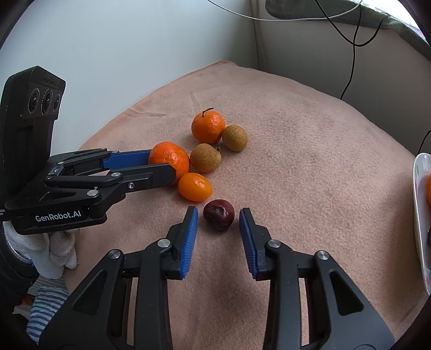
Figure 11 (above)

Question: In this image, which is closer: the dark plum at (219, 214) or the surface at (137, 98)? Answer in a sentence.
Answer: Comparing the dark plum at (219, 214) and the surface at (137, 98), the smaller distance from the camera belongs to the dark plum at (219, 214).

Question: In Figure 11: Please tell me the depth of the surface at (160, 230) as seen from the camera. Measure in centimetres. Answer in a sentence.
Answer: From the look of it, the surface at (160, 230) is 12.9 centimeters from the camera.

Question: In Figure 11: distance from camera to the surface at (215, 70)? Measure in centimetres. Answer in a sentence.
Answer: The camera is separated from the surface at (215, 70) by 29.9 centimeters.

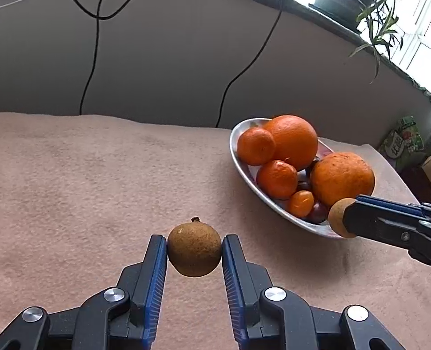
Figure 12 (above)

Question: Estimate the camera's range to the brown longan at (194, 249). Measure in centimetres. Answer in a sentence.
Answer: The scene depth at the brown longan at (194, 249) is 11.5 centimeters.

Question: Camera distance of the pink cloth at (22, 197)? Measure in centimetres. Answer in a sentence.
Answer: From the lens, the pink cloth at (22, 197) is about 17.0 centimeters away.

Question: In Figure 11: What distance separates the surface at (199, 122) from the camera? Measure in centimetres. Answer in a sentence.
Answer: From where the picture was taken, the surface at (199, 122) is about 16.5 centimeters away.

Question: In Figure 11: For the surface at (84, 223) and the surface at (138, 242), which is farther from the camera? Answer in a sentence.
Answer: Given the surface at (84, 223) and the surface at (138, 242), the farther one from the lens is the surface at (138, 242).

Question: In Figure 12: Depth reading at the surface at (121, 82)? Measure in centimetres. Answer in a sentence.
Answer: From where the picture was taken, the surface at (121, 82) is about 38.1 centimeters away.

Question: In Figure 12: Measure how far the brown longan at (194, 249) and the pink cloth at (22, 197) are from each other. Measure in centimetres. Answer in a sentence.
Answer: The real-world distance between the brown longan at (194, 249) and the pink cloth at (22, 197) is approximately 14.9 centimeters.

